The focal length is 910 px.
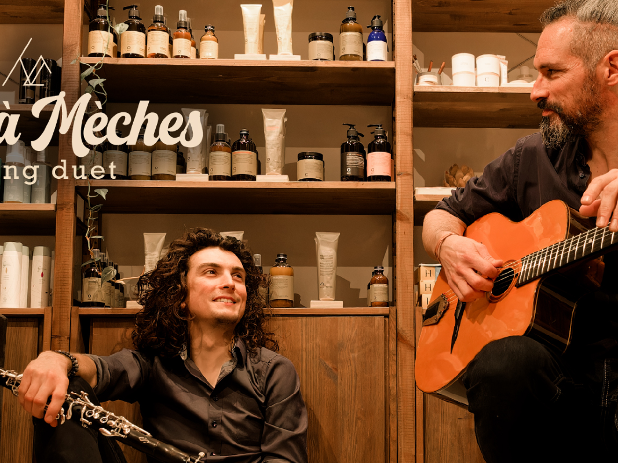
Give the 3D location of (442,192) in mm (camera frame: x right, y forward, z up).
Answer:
(432, 2893, 126)

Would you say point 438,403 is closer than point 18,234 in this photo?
Yes

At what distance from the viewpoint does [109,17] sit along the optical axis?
10.5 ft

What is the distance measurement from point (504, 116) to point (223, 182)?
1046 millimetres

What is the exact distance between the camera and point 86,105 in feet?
9.63

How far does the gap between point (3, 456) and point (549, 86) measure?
1.95 m

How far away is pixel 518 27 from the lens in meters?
3.34

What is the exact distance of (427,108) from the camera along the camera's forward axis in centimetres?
313

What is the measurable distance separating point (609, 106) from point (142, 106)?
169 cm

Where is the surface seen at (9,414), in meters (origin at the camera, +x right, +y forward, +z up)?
(-0.89, 2.78, -0.55)

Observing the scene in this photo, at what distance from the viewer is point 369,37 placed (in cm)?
302

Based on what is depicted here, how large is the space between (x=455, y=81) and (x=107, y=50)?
45.3 inches

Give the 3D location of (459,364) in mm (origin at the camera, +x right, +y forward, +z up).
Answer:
(278, 1659, -246)

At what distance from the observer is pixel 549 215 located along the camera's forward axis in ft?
5.40

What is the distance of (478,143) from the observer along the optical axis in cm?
333

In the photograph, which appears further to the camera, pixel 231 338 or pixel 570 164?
pixel 231 338

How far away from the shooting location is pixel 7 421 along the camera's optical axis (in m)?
2.78

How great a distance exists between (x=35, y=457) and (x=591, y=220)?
1226mm

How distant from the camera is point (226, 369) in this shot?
2.46 metres

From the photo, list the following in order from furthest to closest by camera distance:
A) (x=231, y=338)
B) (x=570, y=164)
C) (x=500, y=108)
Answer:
(x=500, y=108) > (x=231, y=338) > (x=570, y=164)

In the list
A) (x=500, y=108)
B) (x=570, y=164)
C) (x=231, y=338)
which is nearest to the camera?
(x=570, y=164)

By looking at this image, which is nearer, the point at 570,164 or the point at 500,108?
the point at 570,164

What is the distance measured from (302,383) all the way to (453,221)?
3.27 feet
